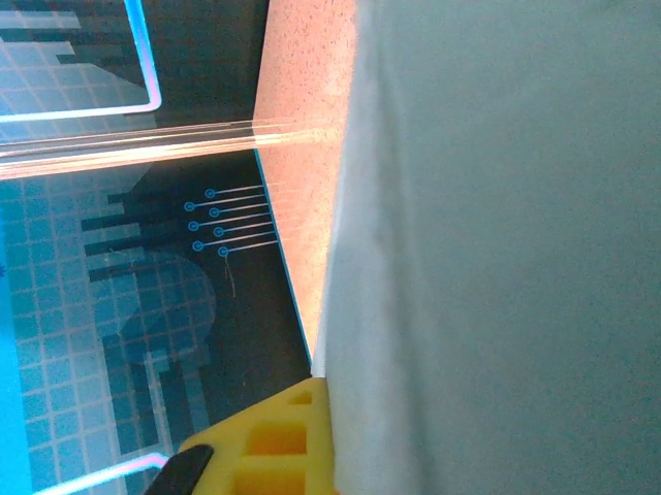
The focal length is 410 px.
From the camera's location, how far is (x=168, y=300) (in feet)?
2.14

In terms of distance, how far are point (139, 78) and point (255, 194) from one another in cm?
25.9

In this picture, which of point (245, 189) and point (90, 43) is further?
point (245, 189)

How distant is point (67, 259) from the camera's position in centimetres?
63.1

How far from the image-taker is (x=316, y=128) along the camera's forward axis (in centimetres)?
39.4

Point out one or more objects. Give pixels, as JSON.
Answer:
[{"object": "paper box", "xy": [496, 248]}]

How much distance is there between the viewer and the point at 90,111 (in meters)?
0.61

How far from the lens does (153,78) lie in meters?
0.58

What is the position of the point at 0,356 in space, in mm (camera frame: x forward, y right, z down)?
(575, -476, 151)

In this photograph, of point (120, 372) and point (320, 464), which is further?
point (120, 372)

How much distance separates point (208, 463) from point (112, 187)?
0.73 metres

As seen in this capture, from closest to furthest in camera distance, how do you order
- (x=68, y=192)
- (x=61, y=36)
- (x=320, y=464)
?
(x=320, y=464) → (x=61, y=36) → (x=68, y=192)

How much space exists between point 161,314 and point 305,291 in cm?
25.1

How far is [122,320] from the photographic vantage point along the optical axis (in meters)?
0.63

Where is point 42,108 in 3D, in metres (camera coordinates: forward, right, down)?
(0.577, -0.417, -0.207)

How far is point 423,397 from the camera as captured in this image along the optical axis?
72 millimetres

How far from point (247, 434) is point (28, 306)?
2.273 feet

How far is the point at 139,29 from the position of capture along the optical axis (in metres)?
0.50
